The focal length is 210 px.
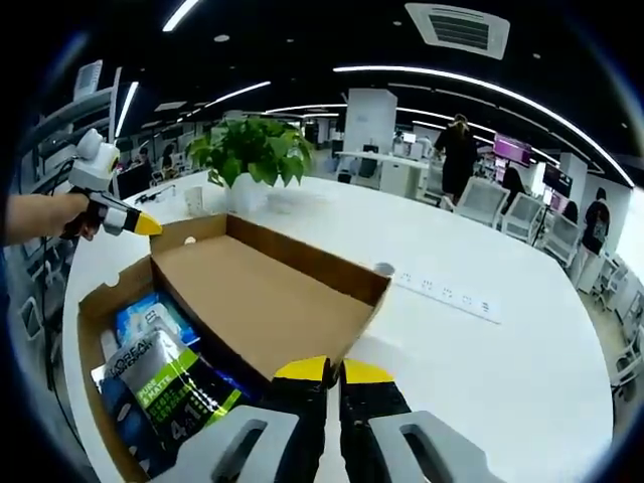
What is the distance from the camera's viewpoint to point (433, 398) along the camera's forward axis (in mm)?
182

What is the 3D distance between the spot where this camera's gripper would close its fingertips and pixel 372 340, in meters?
0.145

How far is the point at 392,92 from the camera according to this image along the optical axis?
13.982 feet

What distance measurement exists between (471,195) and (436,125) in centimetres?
515.3

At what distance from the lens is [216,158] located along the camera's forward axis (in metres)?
0.458

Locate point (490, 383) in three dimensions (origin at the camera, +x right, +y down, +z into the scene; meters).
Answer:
(0.209, 0.166, 0.185)

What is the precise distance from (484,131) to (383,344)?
21.967ft

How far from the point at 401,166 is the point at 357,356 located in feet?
9.719

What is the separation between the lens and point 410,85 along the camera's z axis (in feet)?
11.899

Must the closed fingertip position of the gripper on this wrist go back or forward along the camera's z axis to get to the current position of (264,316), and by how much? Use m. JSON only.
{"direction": "forward", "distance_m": 0.047}

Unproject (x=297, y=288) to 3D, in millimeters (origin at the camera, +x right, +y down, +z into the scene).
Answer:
(-36, 32, 221)

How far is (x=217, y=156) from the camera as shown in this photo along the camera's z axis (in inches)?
17.92

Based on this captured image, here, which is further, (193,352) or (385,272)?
(385,272)

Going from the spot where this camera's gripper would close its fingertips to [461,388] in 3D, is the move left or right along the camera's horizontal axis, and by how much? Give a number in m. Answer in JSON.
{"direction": "right", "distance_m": 0.146}

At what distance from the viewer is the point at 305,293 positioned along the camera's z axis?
0.215m

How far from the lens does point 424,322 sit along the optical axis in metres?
0.286

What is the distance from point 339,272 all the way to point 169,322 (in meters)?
0.210

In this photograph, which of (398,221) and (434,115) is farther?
(434,115)

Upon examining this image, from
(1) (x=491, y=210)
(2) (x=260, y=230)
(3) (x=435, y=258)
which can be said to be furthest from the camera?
(1) (x=491, y=210)

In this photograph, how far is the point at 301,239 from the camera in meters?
0.475

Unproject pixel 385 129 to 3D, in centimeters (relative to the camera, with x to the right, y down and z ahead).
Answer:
(138.9, -330.8, 462.4)

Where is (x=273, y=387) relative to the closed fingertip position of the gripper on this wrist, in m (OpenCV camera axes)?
(-0.036, -0.001, -0.053)

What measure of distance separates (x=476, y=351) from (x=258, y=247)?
0.348 metres

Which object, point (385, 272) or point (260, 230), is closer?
point (260, 230)

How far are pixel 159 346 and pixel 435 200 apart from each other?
3.105 meters

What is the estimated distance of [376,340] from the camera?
0.258 meters

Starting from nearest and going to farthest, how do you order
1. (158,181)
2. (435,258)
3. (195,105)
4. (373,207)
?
1. (435,258)
2. (373,207)
3. (158,181)
4. (195,105)
